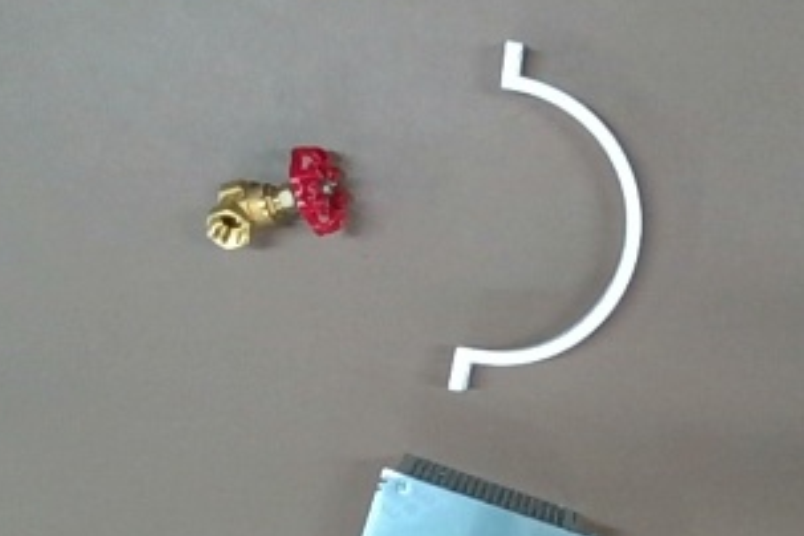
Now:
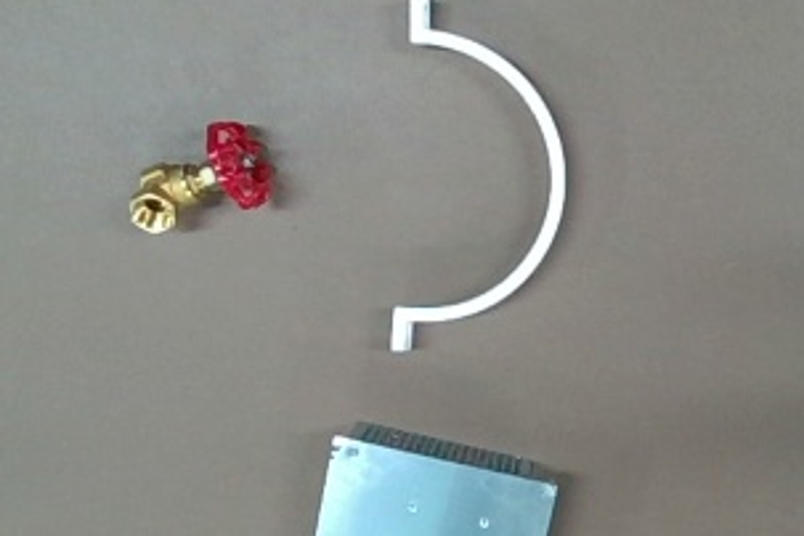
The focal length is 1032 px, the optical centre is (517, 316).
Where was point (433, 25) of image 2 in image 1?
[525, 72]
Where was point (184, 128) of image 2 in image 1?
[267, 147]
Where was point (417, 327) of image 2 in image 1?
[477, 368]
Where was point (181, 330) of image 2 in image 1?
[242, 346]
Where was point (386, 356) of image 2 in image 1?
[442, 394]
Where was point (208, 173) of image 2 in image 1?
[287, 196]
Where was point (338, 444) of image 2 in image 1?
[386, 477]
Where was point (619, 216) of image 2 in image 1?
[690, 279]
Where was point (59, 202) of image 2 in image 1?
[135, 208]
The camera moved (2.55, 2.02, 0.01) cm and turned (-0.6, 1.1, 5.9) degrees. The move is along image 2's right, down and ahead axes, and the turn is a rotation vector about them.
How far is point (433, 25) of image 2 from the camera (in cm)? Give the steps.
Same point in image 1: (525, 72)
Lens distortion: small
Corrected for the turn = (525, 72) rotated by (0.6, -1.1, -5.9) degrees = (479, 62)
Shift in x = 479 - 433 = 46 px
Pixels from centre = 479 - 517 = -38 px
Depth = (focal length · move right - pixels from centre · move ahead) / shift = (1032 · 2.55 - (-38) · 0.01) / 46 = (2631.6 - (-0.38)) / 46 = 2631.98 / 46 = 57.2 cm
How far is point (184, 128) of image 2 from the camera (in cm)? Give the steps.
Same point in image 1: (267, 147)
Lens distortion: small
Corrected for the turn = (267, 147) rotated by (0.6, -1.1, -5.9) degrees = (229, 163)
Shift in x = 229 - 184 = 45 px
Pixels from centre = 229 - 517 = -288 px
Depth = (focal length · move right - pixels from centre · move ahead) / shift = (1032 · 2.55 - (-288) · 0.01) / 45 = (2631.6 - (-2.88)) / 45 = 2634.48 / 45 = 58.5 cm
